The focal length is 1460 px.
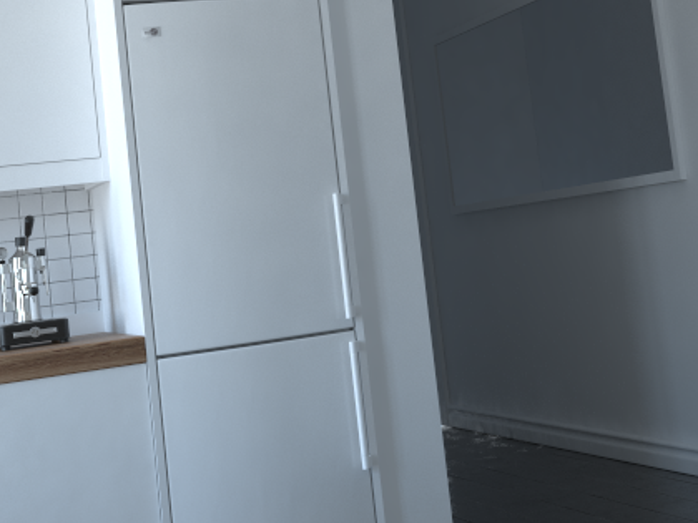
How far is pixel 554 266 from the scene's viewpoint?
679 cm

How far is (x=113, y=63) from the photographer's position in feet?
13.8

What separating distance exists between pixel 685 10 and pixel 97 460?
277 cm

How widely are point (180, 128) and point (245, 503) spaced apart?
41.4 inches

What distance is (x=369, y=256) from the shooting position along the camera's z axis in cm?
443

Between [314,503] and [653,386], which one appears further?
[653,386]

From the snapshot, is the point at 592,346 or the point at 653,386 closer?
the point at 653,386

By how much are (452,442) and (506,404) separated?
34 cm

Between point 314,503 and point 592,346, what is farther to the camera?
point 592,346

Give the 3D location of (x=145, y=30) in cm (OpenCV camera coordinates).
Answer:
(-57, -65, 415)

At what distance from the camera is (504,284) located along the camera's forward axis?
290 inches

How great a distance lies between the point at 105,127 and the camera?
175 inches

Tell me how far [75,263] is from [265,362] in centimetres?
89

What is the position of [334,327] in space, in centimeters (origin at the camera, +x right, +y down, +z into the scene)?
(-4, 19, 430)

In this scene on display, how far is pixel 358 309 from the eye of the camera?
433 centimetres

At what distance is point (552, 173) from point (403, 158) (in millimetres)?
2307

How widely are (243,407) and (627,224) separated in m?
2.44

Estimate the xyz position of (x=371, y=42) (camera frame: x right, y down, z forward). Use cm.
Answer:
(7, -67, 444)

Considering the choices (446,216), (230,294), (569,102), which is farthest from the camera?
(446,216)

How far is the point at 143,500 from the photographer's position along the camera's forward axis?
4.14m

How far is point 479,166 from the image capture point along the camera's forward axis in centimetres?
742

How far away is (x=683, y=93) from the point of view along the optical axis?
5.52m

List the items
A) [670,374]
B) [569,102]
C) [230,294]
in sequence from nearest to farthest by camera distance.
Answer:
1. [230,294]
2. [670,374]
3. [569,102]
